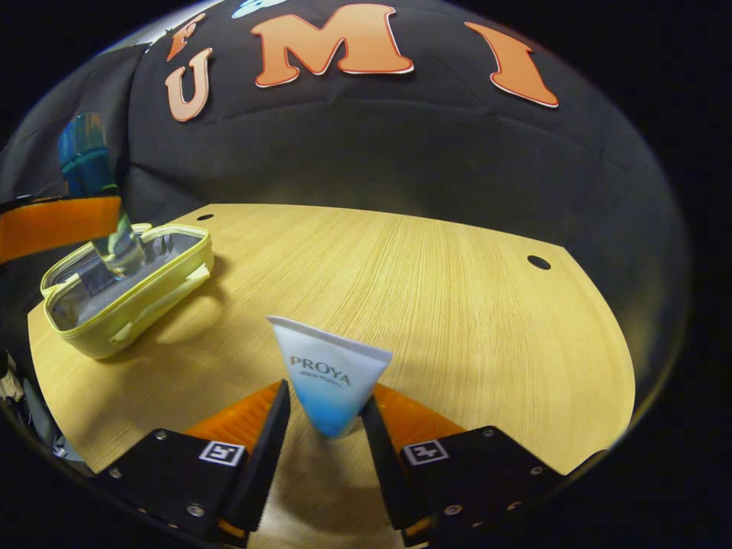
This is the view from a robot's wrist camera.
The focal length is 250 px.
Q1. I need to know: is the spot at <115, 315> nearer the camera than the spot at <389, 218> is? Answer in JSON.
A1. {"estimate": true}

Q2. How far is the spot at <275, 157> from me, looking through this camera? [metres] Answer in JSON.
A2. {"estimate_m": 0.511}

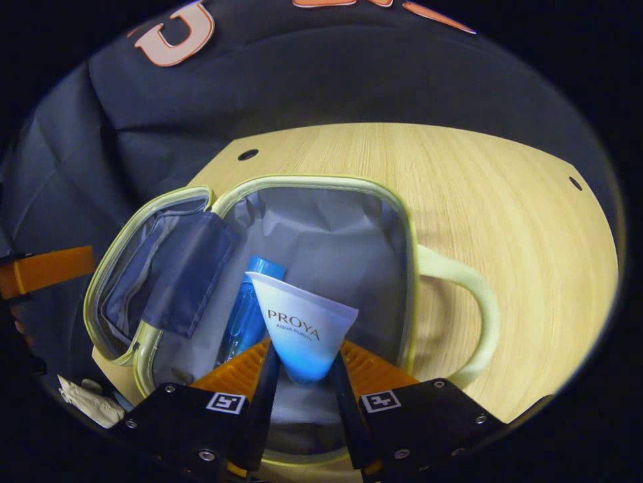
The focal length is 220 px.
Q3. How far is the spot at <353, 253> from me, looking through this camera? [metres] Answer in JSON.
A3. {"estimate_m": 0.226}

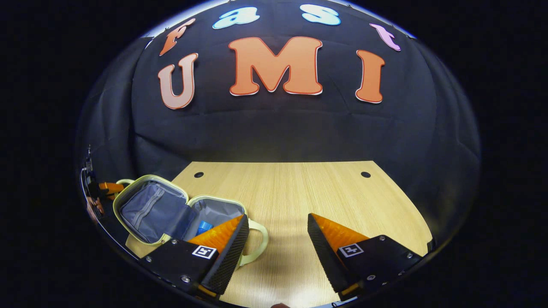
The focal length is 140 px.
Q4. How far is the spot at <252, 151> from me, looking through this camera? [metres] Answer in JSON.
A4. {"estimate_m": 0.637}

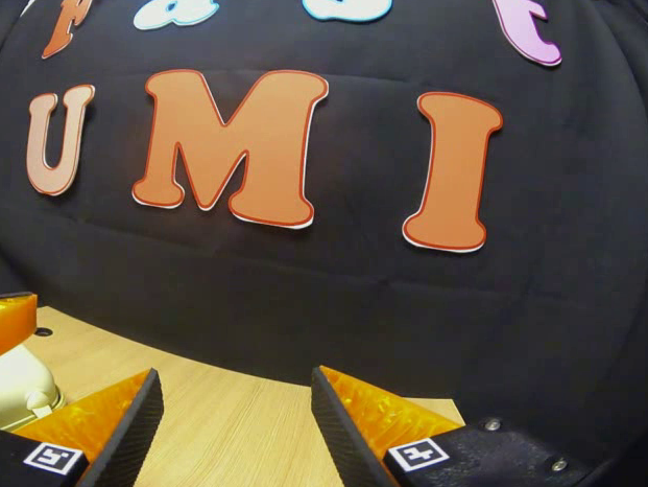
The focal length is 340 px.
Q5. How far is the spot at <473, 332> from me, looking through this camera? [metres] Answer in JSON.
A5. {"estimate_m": 0.558}

